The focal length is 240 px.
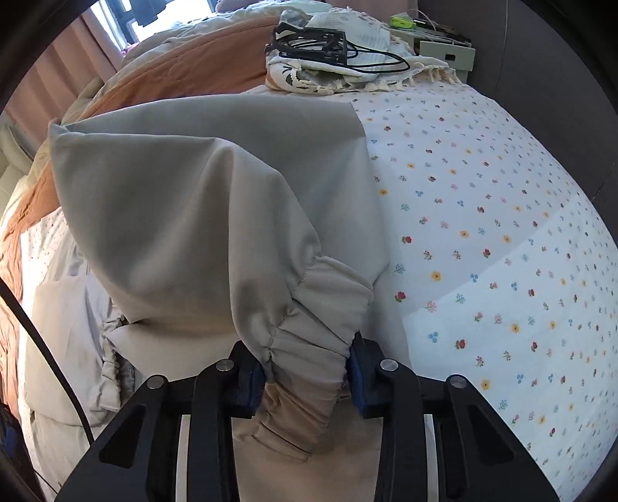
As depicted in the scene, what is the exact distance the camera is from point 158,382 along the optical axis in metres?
0.07

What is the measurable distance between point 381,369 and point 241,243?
0.07 meters

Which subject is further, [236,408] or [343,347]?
[343,347]

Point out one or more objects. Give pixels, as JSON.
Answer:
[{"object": "white flower-print sheet", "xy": [483, 232]}]

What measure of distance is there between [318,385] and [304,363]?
0.01 meters

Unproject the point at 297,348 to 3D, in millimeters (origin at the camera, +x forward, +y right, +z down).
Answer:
(91, -3, 34)

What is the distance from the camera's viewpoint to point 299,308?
9.8cm

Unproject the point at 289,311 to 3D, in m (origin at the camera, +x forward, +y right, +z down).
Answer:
(0.096, -0.007, 0.020)

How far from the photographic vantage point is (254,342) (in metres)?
0.09

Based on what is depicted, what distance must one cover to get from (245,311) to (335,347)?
0.127 feet

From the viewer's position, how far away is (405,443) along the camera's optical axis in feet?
0.15

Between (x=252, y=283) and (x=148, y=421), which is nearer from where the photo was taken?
(x=148, y=421)

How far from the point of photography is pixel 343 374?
0.297 ft

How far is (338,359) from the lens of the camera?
0.09 metres

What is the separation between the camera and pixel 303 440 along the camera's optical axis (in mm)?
96

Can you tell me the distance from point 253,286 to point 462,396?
87 mm

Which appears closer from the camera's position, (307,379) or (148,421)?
(148,421)

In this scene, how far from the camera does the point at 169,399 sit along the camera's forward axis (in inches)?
2.56
